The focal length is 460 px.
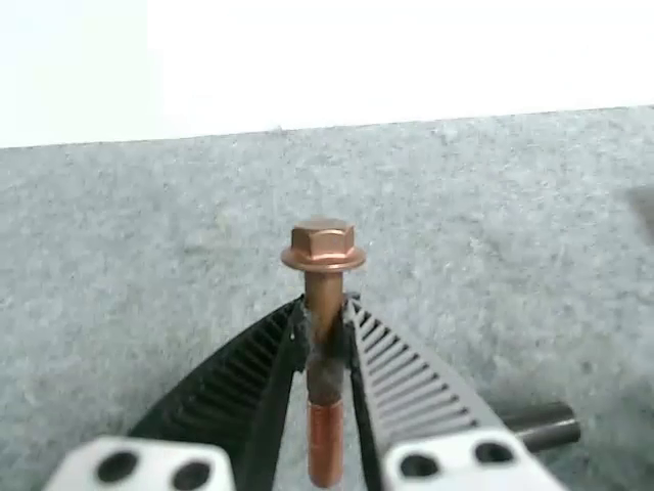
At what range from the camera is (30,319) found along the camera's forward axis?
0.272m

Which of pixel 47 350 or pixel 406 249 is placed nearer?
pixel 47 350

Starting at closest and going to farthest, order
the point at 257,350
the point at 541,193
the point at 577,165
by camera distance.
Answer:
the point at 257,350 < the point at 541,193 < the point at 577,165

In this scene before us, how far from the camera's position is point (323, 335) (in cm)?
12.2

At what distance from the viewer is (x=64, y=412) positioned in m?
0.224

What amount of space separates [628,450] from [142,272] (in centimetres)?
27.8

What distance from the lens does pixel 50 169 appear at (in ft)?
1.340

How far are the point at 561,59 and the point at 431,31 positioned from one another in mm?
127

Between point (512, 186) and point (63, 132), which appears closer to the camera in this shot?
point (512, 186)

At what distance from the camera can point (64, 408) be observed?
22.6cm

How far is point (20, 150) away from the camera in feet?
1.438

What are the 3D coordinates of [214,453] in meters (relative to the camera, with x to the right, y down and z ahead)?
(-0.018, 0.033, 0.075)

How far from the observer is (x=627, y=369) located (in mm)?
227

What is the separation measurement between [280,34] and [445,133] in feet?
0.556

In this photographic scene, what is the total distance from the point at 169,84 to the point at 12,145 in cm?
17.0

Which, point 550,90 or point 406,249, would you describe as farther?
point 550,90

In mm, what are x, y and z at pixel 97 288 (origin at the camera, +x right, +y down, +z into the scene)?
(-143, 26, 289)

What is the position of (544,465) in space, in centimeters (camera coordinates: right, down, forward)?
(9.1, 9.2, 19.5)

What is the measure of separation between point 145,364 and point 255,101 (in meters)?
0.271

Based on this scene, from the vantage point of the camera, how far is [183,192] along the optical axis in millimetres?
369

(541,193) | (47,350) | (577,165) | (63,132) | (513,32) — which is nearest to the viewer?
(47,350)

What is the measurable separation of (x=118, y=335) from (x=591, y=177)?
353 mm

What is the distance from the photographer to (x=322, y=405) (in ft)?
0.412
